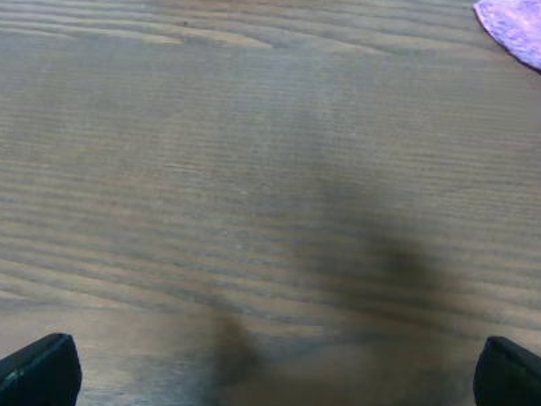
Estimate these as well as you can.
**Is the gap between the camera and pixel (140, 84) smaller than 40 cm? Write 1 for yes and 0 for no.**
1

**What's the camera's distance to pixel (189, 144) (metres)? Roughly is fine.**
Pixel (189, 144) sits about 0.24 m away.

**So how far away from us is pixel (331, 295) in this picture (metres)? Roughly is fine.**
0.20 m.

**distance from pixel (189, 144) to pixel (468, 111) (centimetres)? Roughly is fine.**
roughly 16 cm

